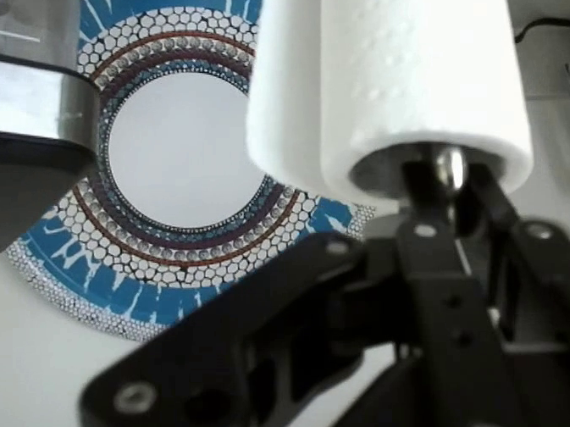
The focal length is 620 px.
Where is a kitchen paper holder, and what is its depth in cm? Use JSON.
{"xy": [413, 13], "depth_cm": 15.5}
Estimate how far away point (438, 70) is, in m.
0.147
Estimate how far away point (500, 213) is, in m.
0.136
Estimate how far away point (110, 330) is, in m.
0.667
